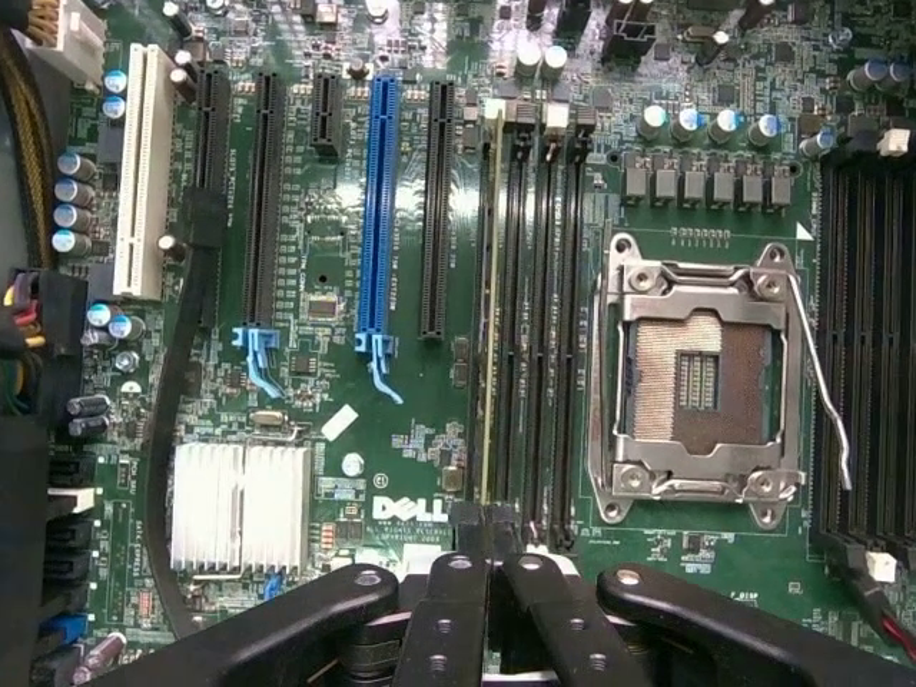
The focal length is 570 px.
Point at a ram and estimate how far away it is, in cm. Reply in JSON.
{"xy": [494, 317], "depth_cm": 19.8}
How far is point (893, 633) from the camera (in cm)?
17.6
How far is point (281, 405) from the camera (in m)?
0.200
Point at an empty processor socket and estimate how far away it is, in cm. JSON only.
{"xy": [697, 378], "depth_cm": 20.0}
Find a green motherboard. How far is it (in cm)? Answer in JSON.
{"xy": [388, 474], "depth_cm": 20.0}
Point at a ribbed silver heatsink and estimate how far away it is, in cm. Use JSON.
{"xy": [239, 504], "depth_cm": 19.0}
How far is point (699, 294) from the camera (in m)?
0.196
